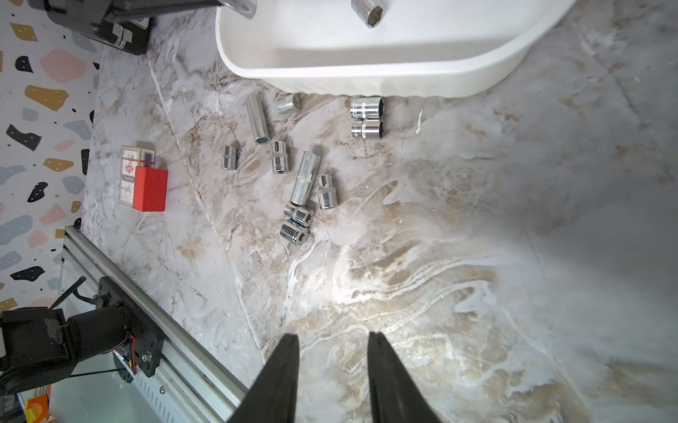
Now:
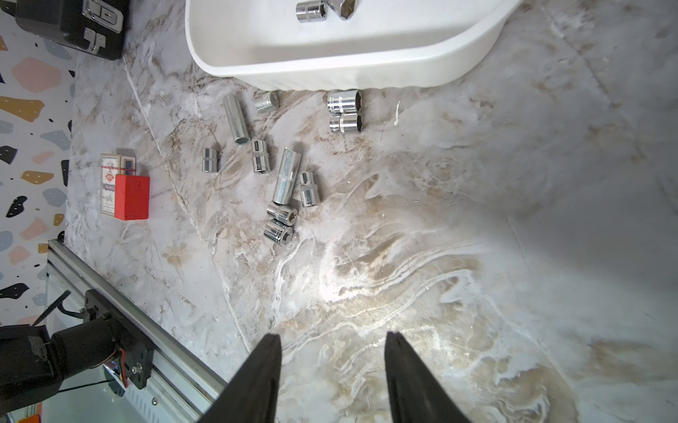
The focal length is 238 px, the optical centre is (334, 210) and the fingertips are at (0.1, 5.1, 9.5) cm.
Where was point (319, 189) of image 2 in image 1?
[337, 192]
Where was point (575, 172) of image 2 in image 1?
[599, 189]
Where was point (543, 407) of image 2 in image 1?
out of view
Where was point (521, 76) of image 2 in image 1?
[548, 91]
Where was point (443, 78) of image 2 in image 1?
[469, 90]
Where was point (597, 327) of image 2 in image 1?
[614, 347]
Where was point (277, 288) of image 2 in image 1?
[290, 287]
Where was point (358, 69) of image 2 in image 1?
[384, 78]
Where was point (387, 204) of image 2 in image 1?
[404, 211]
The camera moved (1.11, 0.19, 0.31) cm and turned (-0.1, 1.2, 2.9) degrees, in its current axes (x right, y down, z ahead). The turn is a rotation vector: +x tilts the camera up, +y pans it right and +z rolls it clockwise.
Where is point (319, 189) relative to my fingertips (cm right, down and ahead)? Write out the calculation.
In image 1: (337, 192)
Lens distortion: small
With the camera's turn undone = (337, 192) rotated by (0.1, -1.2, -2.9) degrees = (331, 192)
Disparity in x = 331 - 319 = 12 px
Pixels from centre = 331 - 334 = -3 px
Depth = (focal length * move right - pixels from centre * move ahead) / disparity = (238 * 1.11 - (-3) * 0.31) / 12 = (264.18 - (-0.93)) / 12 = 265.11 / 12 = 22.1 cm
Right of the camera: about -1.4 cm
Down from the camera: about -1.8 cm
Offset = (right, down, depth) - fingertips = (-1.4, -1.8, 22.1) - (0.1, 5.1, 9.5) = (-1.5, -6.9, 12.6) cm
Between the fingers? no
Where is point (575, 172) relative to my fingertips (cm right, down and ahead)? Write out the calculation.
In image 1: (599, 189)
Lens distortion: small
With the camera's turn undone = (599, 189) rotated by (0.1, -1.2, -2.9) degrees = (587, 176)
Disparity in x = 587 - 575 = 12 px
Pixels from centre = 587 - 334 = 253 px
Depth = (focal length * move right - pixels from centre * move ahead) / disparity = (238 * 1.11 - 253 * 0.31) / 12 = (264.18 - 78.43) / 12 = 185.75 / 12 = 15.5 cm
Right of the camera: about 15.8 cm
Down from the camera: about -2.3 cm
Offset = (right, down, depth) - fingertips = (15.8, -2.3, 15.5) - (0.1, 5.1, 9.5) = (15.7, -7.4, 6.0) cm
Between the fingers? no
